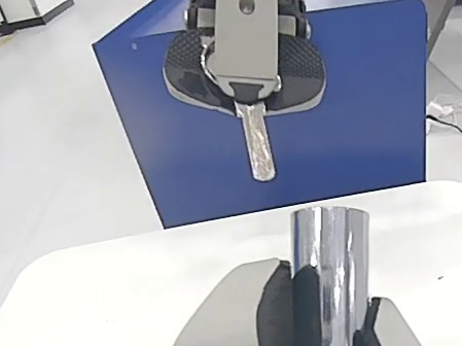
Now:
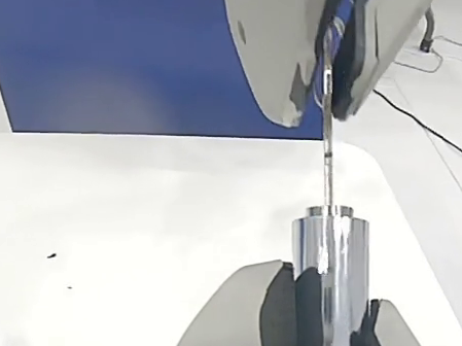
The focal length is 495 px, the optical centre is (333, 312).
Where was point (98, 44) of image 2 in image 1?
[220, 145]
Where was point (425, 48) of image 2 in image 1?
out of view
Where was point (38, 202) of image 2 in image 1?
[186, 276]
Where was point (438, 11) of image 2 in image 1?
out of view
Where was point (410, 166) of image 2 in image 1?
out of view
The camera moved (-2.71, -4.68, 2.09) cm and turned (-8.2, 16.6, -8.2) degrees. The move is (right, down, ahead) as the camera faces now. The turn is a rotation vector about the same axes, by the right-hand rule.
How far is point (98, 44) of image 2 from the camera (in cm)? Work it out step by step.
Match in image 1: (220, 145)
Lens distortion: too large to triangulate
Estimated depth ≈ 53.7 cm
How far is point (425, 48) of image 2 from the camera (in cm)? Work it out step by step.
Match in image 1: out of view, so can't triangulate
Estimated depth ≈ 242.8 cm
